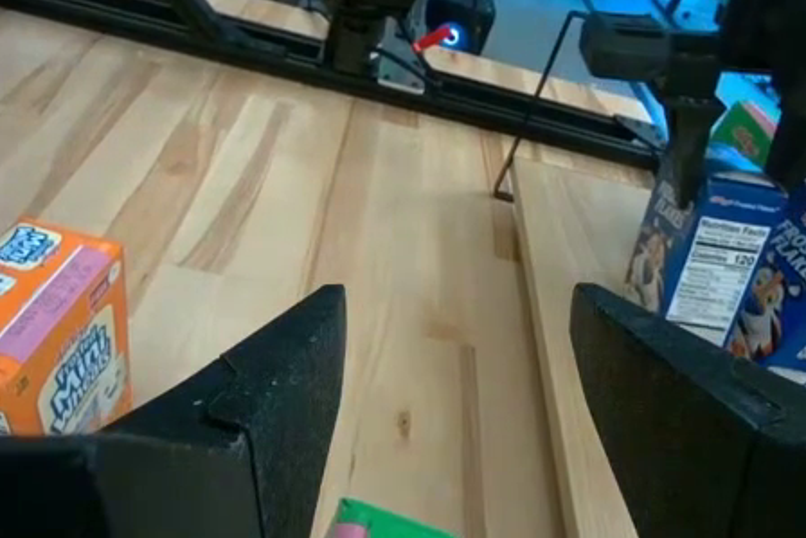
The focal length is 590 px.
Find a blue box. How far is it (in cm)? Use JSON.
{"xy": [698, 247], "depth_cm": 30.9}
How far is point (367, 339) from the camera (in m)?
0.385
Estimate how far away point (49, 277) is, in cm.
21.6
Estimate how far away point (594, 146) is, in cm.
64.9
